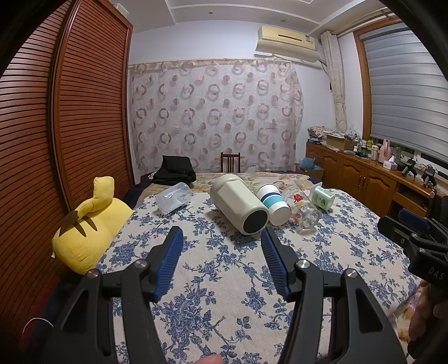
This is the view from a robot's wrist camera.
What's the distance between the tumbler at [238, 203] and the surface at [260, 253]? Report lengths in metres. 0.10
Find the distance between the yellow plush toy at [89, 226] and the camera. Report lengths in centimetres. 47
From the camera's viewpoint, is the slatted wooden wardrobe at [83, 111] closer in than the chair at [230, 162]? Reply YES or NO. YES
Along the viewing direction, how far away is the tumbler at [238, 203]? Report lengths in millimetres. 326
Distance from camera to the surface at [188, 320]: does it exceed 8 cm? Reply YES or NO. YES
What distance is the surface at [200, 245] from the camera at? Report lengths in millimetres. 305
